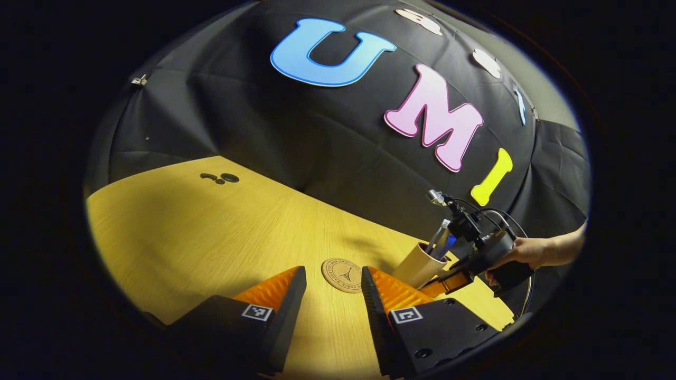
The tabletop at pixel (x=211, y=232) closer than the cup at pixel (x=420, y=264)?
Yep.
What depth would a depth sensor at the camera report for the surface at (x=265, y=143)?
Approximately 445 mm.
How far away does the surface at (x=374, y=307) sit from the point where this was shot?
Approximately 82 mm.
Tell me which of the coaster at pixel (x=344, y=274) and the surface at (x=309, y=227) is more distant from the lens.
The surface at (x=309, y=227).
